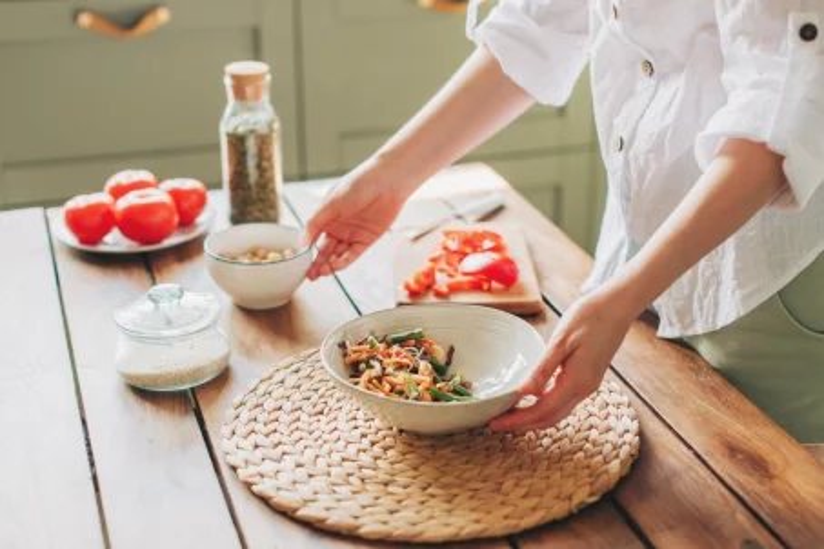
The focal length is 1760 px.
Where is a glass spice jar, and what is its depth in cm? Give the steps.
Position in the image: (250, 146)
Opposite edges: (246, 62), (253, 222)
Span in the image = √((253 - 246)² + (222 - 62)²) = 160 px
Physical span ≈ 18.9 cm
Distance = focal length × physical span / span in the image = 1760 × 18.9 / 160 = 207.9 cm
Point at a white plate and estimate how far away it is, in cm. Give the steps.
Position in the image: (131, 246)
Opposite edges: (57, 239), (208, 229)
Span in the image = √((208 - 57)² + (239 - 229)²) = 151 px
Physical span ≈ 17.8 cm
Distance = focal length × physical span / span in the image = 1760 × 17.8 / 151 = 207.5 cm
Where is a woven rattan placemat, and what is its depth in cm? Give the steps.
Position in the image: (412, 468)
Opposite edges: (226, 449), (623, 475)
Span in the image = √((623 - 226)² + (475 - 449)²) = 398 px
Physical span ≈ 36.9 cm
Distance = focal length × physical span / span in the image = 1760 × 36.9 / 398 = 163.2 cm
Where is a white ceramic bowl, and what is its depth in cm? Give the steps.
Position in the image: (475, 359)
Opposite edges: (326, 368), (541, 355)
Span in the image = √((541 - 326)² + (368 - 355)²) = 215 px
Physical span ≈ 21.5 cm
Distance = focal length × physical span / span in the image = 1760 × 21.5 / 215 = 176.0 cm
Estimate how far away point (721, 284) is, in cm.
181.6
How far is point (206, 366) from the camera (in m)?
1.769
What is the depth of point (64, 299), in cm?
195.9
